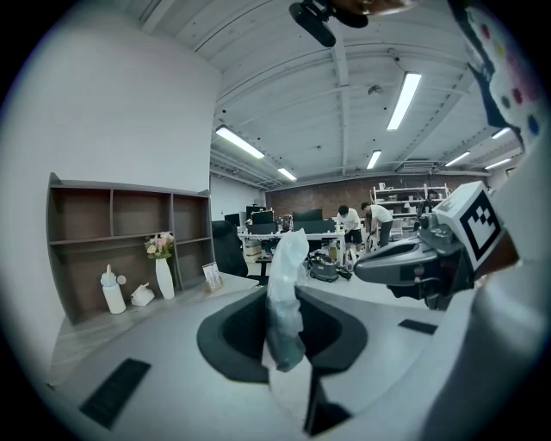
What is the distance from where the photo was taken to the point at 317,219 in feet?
8.143

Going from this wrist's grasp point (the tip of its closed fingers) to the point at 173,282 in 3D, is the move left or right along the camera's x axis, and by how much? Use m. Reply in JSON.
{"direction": "left", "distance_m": 0.609}

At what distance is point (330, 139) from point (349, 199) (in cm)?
263.4

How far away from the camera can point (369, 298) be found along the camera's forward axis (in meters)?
1.302

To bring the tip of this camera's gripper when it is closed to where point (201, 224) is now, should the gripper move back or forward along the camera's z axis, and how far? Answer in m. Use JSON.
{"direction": "forward", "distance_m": 0.739}

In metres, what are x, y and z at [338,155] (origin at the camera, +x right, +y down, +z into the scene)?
(1.962, -2.014, 3.459)

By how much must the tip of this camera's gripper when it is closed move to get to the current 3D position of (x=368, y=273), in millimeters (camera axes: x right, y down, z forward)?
(111, 13, 27)

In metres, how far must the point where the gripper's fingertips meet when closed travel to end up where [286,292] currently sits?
0.015

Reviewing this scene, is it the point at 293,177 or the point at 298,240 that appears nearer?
the point at 298,240

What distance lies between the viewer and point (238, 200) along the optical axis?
5052mm

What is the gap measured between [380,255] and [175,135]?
1.178 metres

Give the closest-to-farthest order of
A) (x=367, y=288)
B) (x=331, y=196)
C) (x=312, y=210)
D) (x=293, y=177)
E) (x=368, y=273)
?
(x=368, y=273)
(x=367, y=288)
(x=312, y=210)
(x=293, y=177)
(x=331, y=196)

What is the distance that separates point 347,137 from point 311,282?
3020 millimetres

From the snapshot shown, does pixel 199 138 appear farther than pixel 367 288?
No

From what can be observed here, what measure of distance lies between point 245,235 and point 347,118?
3355 millimetres

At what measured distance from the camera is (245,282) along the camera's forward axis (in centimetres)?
73.1

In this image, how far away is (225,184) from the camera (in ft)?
15.033

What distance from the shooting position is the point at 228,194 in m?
4.652

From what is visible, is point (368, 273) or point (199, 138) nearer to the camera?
point (368, 273)

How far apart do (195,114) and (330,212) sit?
4.852 m

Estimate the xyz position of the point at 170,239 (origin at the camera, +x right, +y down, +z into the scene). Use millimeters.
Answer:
(-525, 94, 555)

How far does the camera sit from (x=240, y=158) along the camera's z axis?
11.234ft

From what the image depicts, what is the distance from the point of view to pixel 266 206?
5.266 meters

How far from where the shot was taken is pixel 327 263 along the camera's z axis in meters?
2.001

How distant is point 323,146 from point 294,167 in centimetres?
148.3

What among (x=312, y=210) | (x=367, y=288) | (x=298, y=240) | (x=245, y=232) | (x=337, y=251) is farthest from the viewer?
(x=245, y=232)

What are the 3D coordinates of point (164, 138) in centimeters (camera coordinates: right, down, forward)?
(-71.4, -54.5, 60.7)
